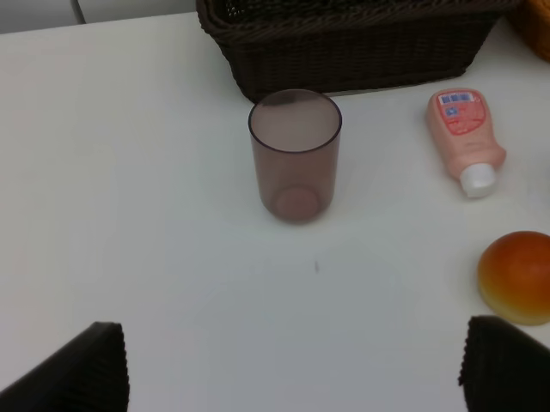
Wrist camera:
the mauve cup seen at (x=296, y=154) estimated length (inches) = 4.2
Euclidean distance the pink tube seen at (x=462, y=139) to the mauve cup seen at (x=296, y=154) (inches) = 6.6
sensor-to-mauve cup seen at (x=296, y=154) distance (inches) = 14.0
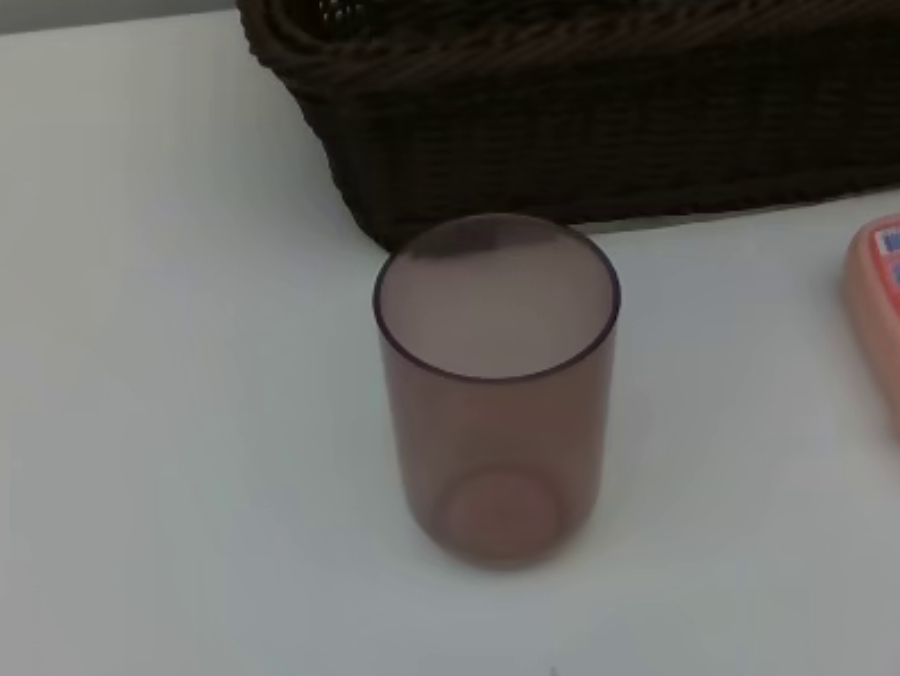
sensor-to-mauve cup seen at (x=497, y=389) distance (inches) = 14.1
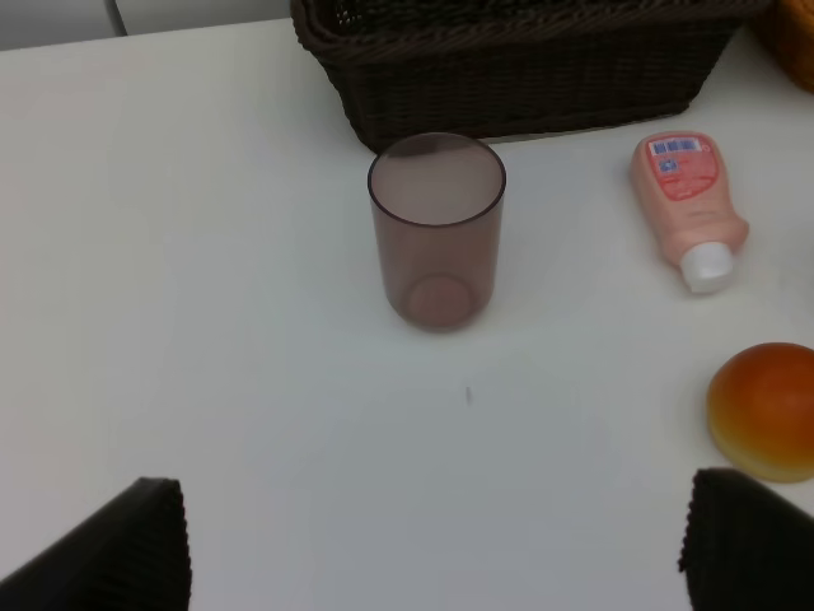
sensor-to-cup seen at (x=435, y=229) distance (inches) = 14.1
